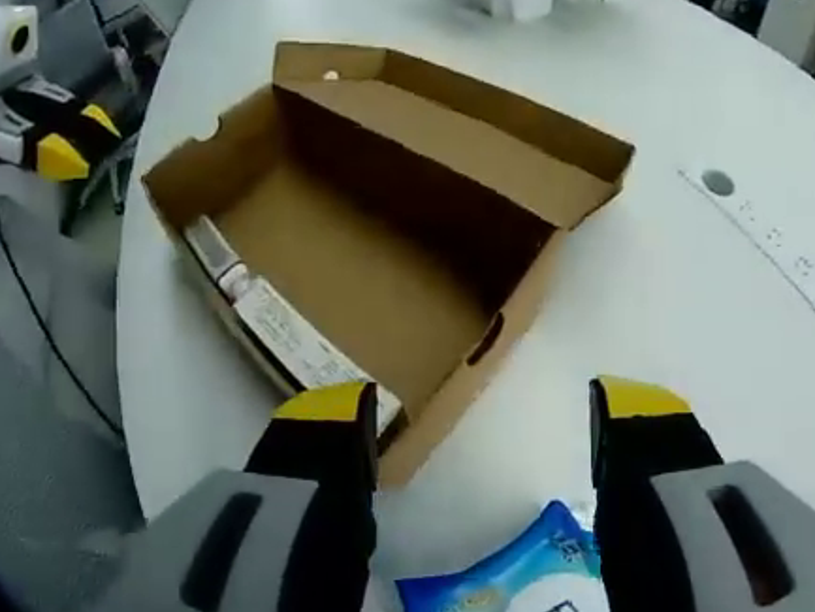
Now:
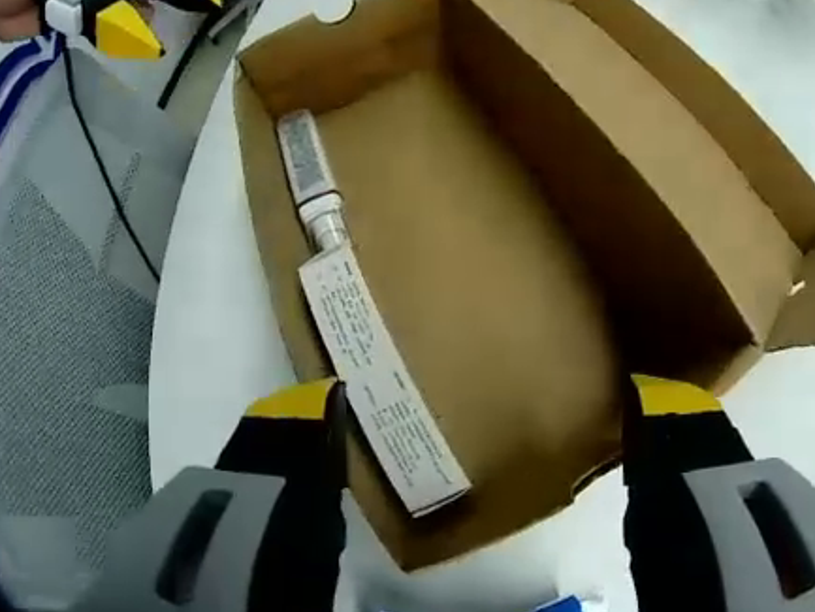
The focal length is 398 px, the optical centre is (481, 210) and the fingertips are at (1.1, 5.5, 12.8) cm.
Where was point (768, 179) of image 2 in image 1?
[571, 149]
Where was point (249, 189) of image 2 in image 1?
[181, 266]
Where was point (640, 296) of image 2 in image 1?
[485, 254]
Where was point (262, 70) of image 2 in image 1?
[161, 190]
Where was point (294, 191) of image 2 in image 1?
[210, 271]
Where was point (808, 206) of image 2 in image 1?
[603, 149]
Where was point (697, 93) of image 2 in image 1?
[497, 112]
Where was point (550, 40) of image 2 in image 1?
[366, 108]
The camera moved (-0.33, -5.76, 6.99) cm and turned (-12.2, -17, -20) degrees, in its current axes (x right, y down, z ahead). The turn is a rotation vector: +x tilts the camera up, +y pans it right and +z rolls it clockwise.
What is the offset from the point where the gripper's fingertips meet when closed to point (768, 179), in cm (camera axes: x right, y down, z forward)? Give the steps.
Match in image 1: (571, 149)
Lens distortion: large, but it has little effect on this depth
Without the rotation = (571, 149) rotated by (12.2, 17, 20) degrees = (751, 110)
Parallax in y = 110 − 179 = -69 px
Pixels from centre = 110 − 210 = -100 px
Depth = (focal length × move down − pixels from centre × move ahead) ÷ parallax = (398 × (-5.76) − (-100) × 6.99) ÷ (-69) = (-2292.48 − (-699)) ÷ (-69) = -1593.48 ÷ (-69) = 23.1 cm
Right of the camera ≈ 20.7 cm
Down from the camera ≈ -2.2 cm
From the fingertips = (right, down, depth) − fingertips = (20.7, -2.2, 23.1) − (1.1, 5.5, 12.8) = (19.6, -7.7, 10.3) cm
Between the fingers? no
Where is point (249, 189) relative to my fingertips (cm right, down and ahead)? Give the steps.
Match in image 1: (181, 266)
Lens distortion: too large to triangulate
Depth ≈ 15.8 cm
Right of the camera ≈ -10.5 cm
Down from the camera ≈ -1.0 cm
From the fingertips = (right, down, depth) − fingertips = (-10.5, -1.0, 15.8) − (1.1, 5.5, 12.8) = (-11.6, -6.5, 3.0) cm
Between the fingers? no
